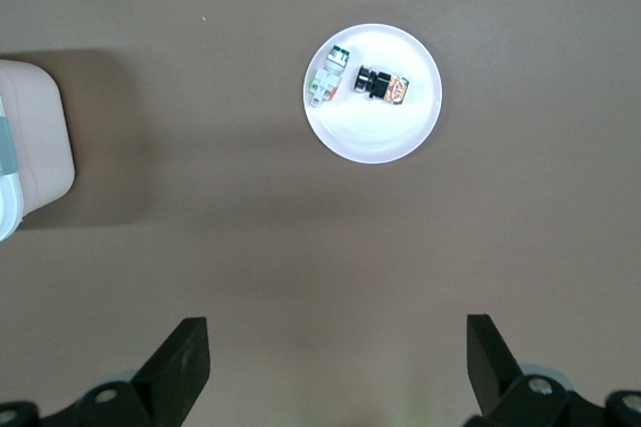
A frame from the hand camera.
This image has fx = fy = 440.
Query: Determine the left-right offset of the switch at (381, 85) from the fingertips. Reply in plain English.
Result: The left/right gap between the gripper fingers and the switch at (381, 85) measures 35mm right.
Query: In gripper-forward terms, how far away is the switch at (381, 85) from the tips? Reply in plain English.
Result: The forward distance from the fingertips along the tool axis to the switch at (381, 85) is 430mm.
Query: Compute the up-down displacement of the switch at (381, 85) from the gripper's pointing axis in the tool frame. Reply in plain English.
Result: To bring the jaws onto the switch at (381, 85) vertically in the wrist view, the gripper should travel 114mm up.
